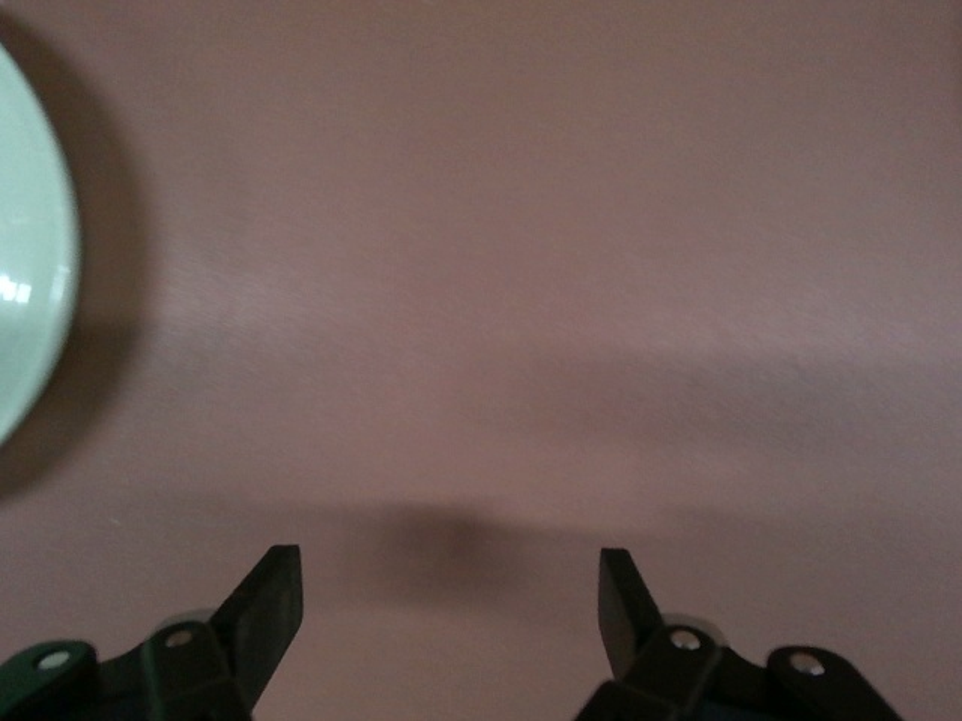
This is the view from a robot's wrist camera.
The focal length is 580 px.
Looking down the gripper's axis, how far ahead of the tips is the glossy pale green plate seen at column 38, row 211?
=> Close to 0.04 m.
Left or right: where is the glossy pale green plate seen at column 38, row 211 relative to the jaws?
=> Should be left.
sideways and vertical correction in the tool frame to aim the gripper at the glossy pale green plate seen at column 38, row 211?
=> It's 0.14 m to the left and 0.11 m up.
